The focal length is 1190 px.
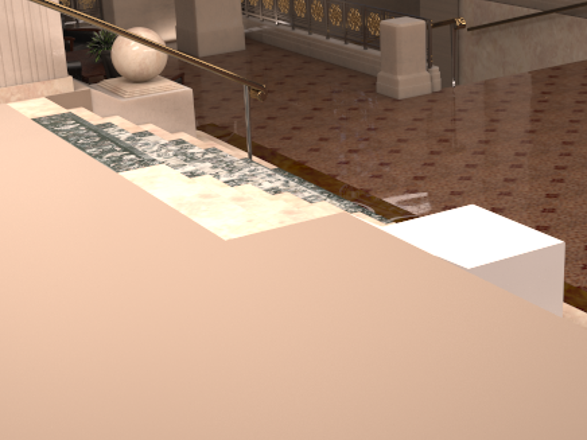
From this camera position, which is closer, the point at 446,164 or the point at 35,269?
the point at 35,269

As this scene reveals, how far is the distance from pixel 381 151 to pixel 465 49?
28.8 feet

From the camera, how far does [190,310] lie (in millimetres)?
5561

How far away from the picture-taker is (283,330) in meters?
5.30

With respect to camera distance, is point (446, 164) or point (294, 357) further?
point (446, 164)

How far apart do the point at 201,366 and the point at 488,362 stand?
1.20 metres

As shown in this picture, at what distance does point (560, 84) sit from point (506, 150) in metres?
2.67

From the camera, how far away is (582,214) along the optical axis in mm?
9362

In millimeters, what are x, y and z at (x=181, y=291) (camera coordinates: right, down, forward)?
(-550, 350, 5783)

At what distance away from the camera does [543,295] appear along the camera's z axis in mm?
6609

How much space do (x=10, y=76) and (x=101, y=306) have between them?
4609 millimetres

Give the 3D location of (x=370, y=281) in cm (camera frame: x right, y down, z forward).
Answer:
(38, 30, 578)

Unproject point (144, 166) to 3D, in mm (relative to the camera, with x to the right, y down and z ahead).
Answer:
(-983, -353, 7841)

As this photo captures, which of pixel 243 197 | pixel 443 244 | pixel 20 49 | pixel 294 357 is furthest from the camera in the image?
pixel 20 49

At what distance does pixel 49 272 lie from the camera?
611cm

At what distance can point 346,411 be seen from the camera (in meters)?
4.56

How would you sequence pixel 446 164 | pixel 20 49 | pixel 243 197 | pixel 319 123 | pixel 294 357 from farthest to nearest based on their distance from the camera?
1. pixel 319 123
2. pixel 446 164
3. pixel 20 49
4. pixel 243 197
5. pixel 294 357

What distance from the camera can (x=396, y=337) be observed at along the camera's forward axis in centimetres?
517

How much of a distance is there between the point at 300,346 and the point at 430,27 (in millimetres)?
8649

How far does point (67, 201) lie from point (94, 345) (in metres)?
2.14

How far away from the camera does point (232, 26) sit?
16052 millimetres

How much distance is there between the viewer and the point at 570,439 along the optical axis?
429cm

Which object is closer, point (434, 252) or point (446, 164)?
point (434, 252)
